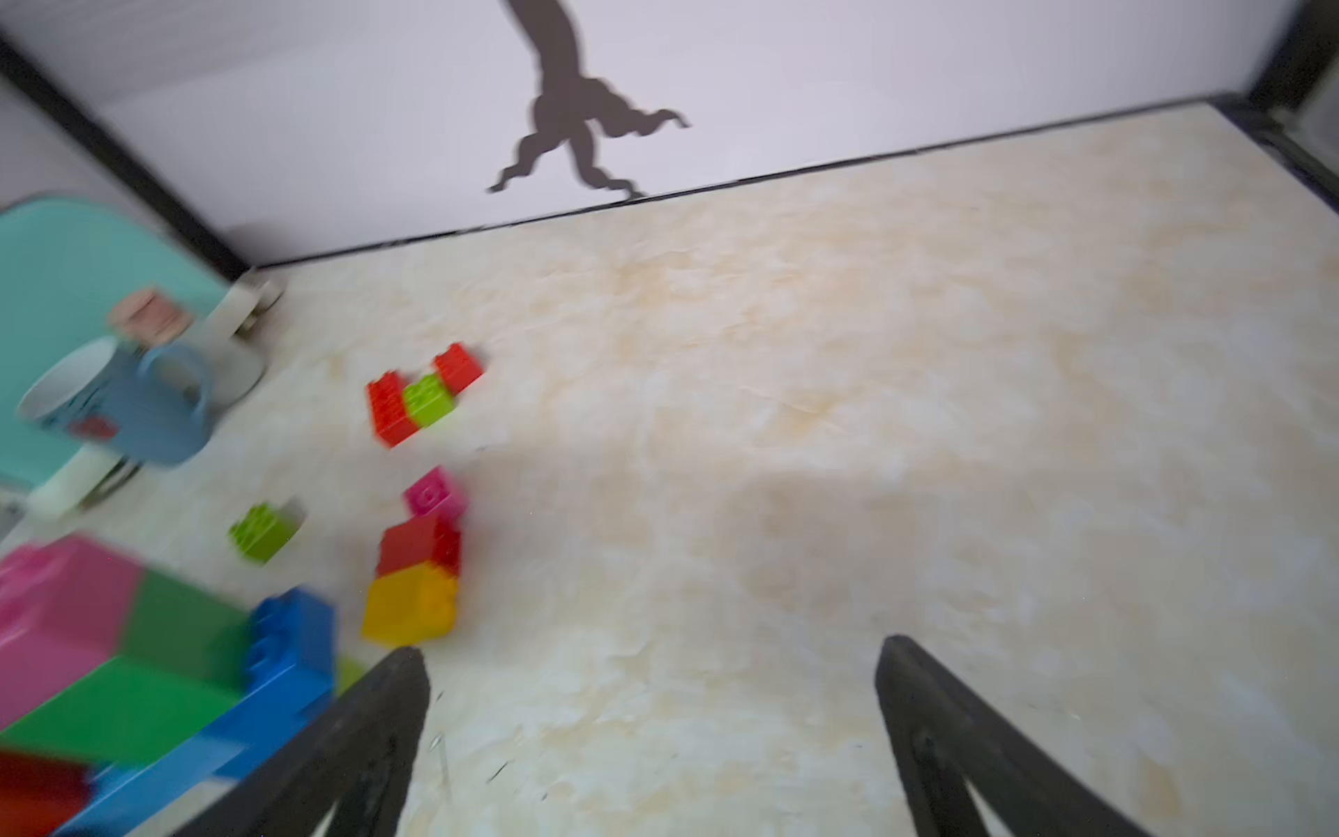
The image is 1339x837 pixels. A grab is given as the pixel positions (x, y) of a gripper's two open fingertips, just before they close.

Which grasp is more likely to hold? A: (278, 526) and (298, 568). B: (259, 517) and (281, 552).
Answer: B

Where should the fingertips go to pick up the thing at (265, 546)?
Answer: [[241, 563], [299, 512]]

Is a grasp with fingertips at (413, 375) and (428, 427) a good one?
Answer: Yes

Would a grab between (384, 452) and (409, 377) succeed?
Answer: Yes

